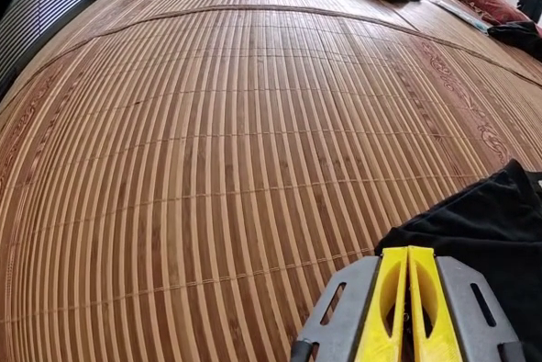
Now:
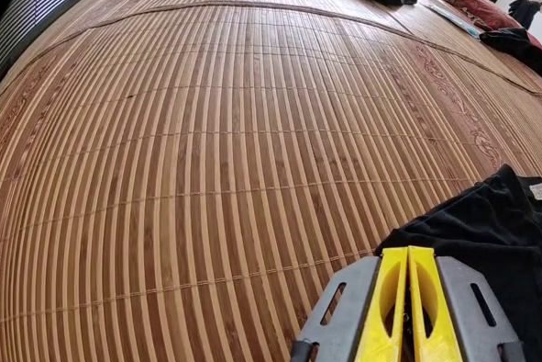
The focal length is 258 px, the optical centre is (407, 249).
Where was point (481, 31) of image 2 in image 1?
[489, 26]
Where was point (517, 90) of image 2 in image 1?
[527, 84]
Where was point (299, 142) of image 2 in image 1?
[302, 143]
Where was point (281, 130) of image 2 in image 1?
[284, 131]
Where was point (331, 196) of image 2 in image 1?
[334, 194]
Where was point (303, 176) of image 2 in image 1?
[306, 176]
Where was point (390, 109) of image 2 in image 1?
[394, 107]
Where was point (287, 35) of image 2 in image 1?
[291, 36]
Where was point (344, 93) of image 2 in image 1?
[348, 92]
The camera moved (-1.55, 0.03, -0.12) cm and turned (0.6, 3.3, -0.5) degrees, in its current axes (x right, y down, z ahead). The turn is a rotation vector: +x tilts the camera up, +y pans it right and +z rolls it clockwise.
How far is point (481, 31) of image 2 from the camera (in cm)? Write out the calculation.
In image 1: (489, 26)
Lens distortion: too large to triangulate
Depth ≈ 137.6 cm
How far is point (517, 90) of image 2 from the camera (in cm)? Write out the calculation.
In image 1: (527, 84)
Lens distortion: too large to triangulate
Depth ≈ 104.1 cm
